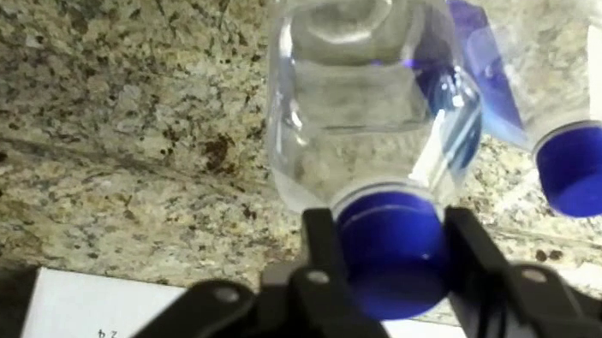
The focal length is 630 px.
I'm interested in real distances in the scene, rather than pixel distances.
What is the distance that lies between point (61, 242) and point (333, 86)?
0.235 metres

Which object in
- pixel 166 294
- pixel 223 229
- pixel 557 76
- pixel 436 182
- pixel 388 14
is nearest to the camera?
pixel 436 182

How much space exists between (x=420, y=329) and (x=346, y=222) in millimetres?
308

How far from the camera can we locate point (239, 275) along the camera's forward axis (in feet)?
1.295

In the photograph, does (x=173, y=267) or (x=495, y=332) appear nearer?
(x=495, y=332)

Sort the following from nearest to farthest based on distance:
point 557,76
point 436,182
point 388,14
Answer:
point 436,182, point 388,14, point 557,76

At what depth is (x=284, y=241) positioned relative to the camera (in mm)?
367

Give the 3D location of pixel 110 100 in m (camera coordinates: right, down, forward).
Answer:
(-0.119, -0.043, 0.390)

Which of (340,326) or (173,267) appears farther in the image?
(173,267)

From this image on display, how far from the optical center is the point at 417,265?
15.3 cm

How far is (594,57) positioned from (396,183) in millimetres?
113

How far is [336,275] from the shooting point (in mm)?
129

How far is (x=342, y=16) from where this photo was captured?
0.204 metres

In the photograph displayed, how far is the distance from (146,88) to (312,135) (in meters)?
0.242

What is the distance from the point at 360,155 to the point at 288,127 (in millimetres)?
27

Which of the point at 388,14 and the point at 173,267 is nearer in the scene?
the point at 388,14

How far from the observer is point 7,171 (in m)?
0.325

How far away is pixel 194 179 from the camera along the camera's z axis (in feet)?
1.178

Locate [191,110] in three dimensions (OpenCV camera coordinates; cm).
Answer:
(-7.1, -3.8, 40.6)

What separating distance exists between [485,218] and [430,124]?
0.258 m

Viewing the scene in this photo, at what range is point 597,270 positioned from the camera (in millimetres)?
416

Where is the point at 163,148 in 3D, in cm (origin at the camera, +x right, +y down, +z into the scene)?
(-8.4, -1.2, 38.0)

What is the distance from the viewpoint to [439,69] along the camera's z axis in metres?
0.190
